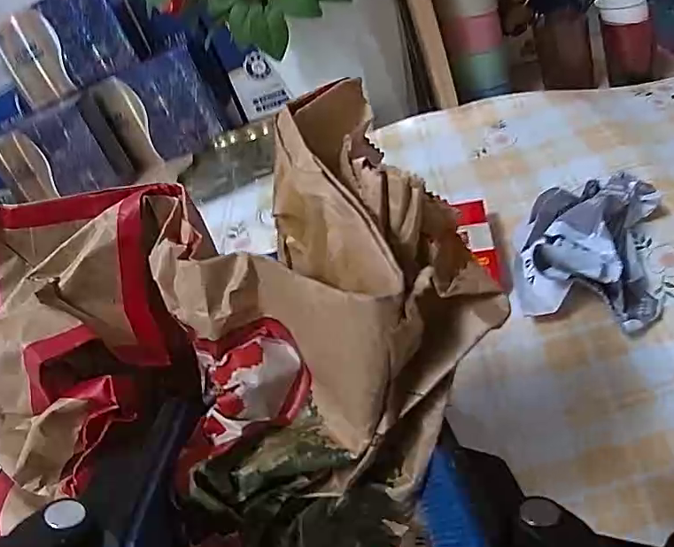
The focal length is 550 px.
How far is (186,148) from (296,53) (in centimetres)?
34.4

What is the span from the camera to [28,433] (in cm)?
11.5

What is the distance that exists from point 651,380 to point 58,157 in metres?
0.81

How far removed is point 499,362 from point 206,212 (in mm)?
366

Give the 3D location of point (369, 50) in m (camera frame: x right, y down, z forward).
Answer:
(0.036, -0.228, 0.528)

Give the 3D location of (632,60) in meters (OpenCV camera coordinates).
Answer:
(0.341, -0.241, 0.523)

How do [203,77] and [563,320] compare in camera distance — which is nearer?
[563,320]

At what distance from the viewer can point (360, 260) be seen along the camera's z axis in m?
0.10

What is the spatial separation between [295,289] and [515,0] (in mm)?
694

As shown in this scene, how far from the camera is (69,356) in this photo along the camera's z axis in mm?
122

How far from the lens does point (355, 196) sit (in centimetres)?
11.0

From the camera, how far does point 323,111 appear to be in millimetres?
122

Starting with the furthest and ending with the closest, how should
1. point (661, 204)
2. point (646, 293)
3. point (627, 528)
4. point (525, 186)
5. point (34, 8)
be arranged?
point (34, 8) → point (525, 186) → point (661, 204) → point (646, 293) → point (627, 528)

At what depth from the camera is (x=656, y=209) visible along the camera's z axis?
35.3 centimetres

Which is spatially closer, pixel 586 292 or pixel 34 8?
pixel 586 292

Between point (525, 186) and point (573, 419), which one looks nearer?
point (573, 419)

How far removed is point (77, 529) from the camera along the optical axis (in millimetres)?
68

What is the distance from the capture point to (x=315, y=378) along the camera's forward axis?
10.7 centimetres

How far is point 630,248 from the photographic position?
30.2cm

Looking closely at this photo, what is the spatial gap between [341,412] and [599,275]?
0.608ft

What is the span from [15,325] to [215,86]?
2.358 feet

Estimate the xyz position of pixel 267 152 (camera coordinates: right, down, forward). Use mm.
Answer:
(-90, -160, 708)

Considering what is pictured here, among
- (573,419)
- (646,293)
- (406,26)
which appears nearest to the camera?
(573,419)
